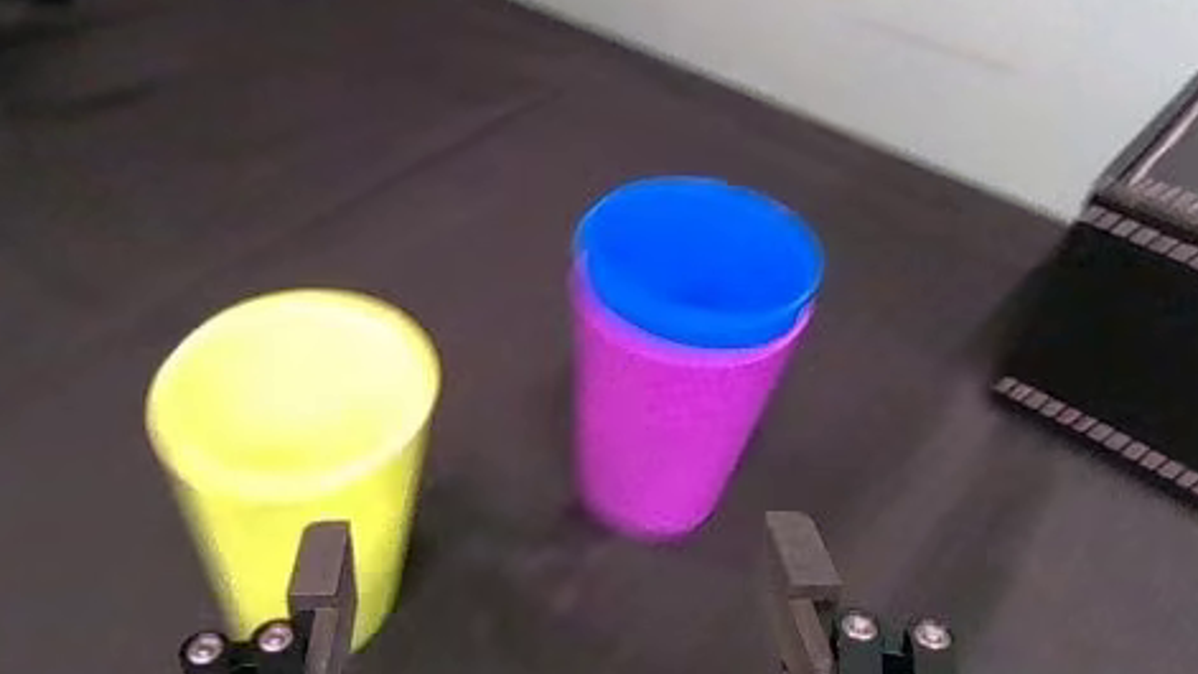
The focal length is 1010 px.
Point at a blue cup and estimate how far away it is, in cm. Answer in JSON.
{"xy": [700, 263], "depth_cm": 30.4}
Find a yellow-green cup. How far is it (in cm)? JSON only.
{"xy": [288, 415], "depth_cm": 26.1}
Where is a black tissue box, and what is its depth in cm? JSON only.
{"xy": [1153, 347], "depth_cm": 30.9}
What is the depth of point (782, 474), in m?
0.327
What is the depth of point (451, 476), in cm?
31.8
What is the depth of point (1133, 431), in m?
0.324
